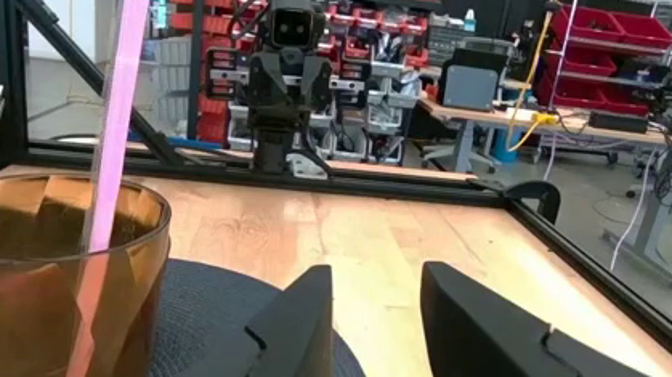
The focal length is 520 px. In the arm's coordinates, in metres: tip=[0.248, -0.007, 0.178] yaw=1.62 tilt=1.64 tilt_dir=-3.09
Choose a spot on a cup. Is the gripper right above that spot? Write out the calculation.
Cup: at (34, 287)
Spot straight below the gripper: below the picture
Error right in the picture ≈ -0.101 m
Error up in the picture ≈ 0.054 m
Picture right, in the arm's axes = (cos(yaw), sin(yaw)) = (cos(1.62), sin(1.62)) = (-0.049, 0.999)
Picture up, in the arm's axes = (-sin(yaw), cos(yaw)) = (-0.999, -0.049)
Move = error right × picture right + error up × picture up = -0.101 × (-0.049, 0.999) + 0.054 × (-0.999, -0.049) = (-0.049, -0.104) m
Target = tip + move = (0.248, -0.007) + (-0.049, -0.104) = (0.199, -0.111) m
Distance to move = √((-0.049)² + (-0.104)²) = 0.115 m
Lined up (within 0.02 m)? 0.115 ≥ 0.02, so no
